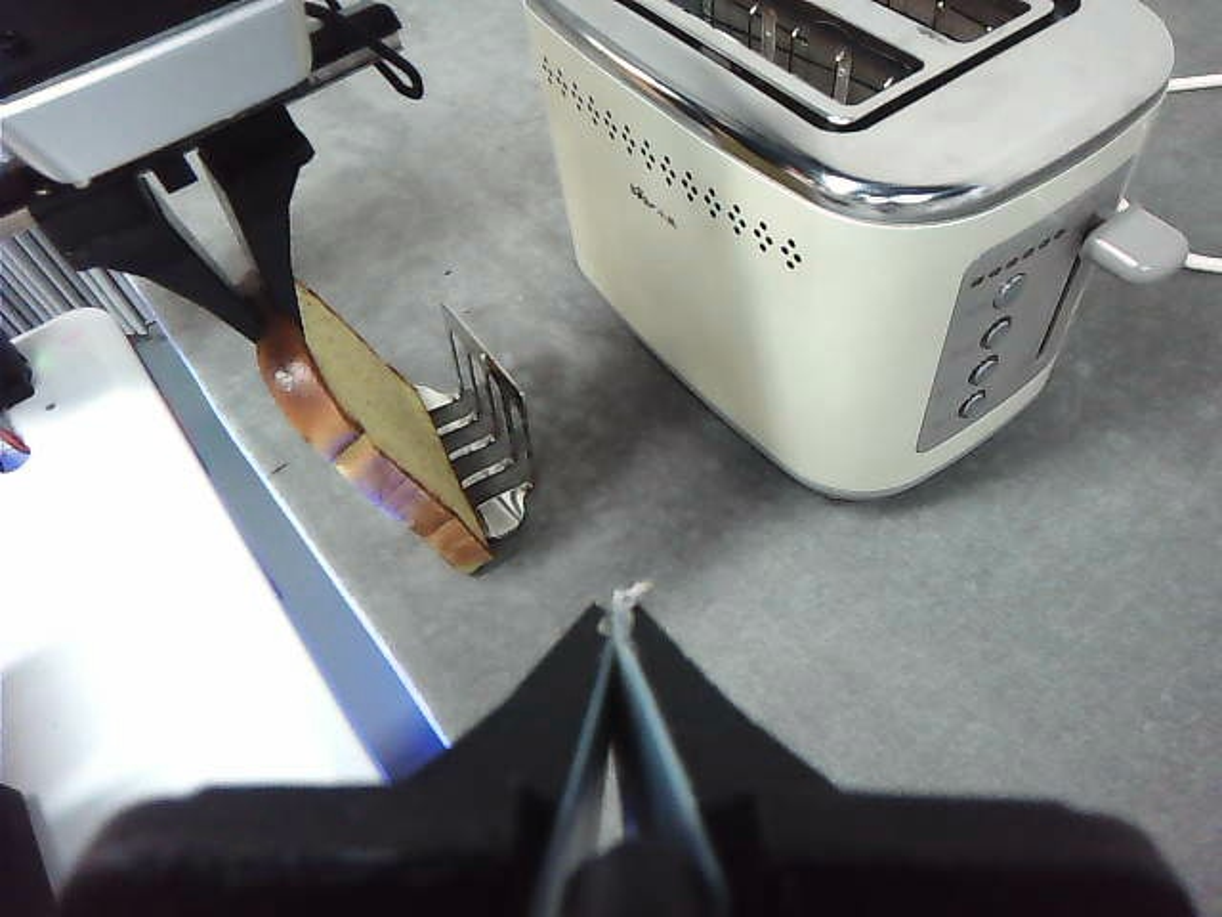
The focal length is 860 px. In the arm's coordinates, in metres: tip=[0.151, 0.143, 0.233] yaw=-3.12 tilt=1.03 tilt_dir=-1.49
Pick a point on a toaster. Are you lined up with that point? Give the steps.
Toaster: at (846, 209)
Going straight down, the gripper lands at: (669, 906)
Error right in the image ≈ 0.064 m
Error up in the image ≈ 0.162 m
Image right, in the arm's axes = (cos(yaw), sin(yaw)) = (cos(-3.12), sin(-3.12)) = (-1.000, -0.022)
Image up, in the arm's axes = (-sin(yaw), cos(yaw)) = (0.022, -1.000)
Move = error right × image right + error up × image up = 0.064 × (-1.000, -0.022) + 0.162 × (0.022, -1.000) = (-0.060, -0.163) m
Goal = tip + move = (0.151, 0.143) + (-0.060, -0.163) = (0.091, -0.020) m
Distance to move = √((-0.060)² + (-0.163)²) = 0.174 m
Lined up (within 0.02 m)? 0.174 ≥ 0.02, so no
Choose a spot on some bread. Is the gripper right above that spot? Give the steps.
Bread: at (354, 409)
Going straight down, the gripper lands at: (669, 906)
Error right in the image ≈ -0.107 m
Error up in the image ≈ 0.139 m
Image right, in the arm's axes = (cos(yaw), sin(yaw)) = (cos(-3.12), sin(-3.12)) = (-1.000, -0.022)
Image up, in the arm's axes = (-sin(yaw), cos(yaw)) = (0.022, -1.000)
Move = error right × image right + error up × image up = -0.107 × (-1.000, -0.022) + 0.139 × (0.022, -1.000) = (0.110, -0.137) m
Goal = tip + move = (0.151, 0.143) + (0.110, -0.137) = (0.261, 0.006) m
Distance to move = √(0.110² + (-0.137)²) = 0.176 m
Lined up (within 0.02 m)? 0.176 ≥ 0.02, so no
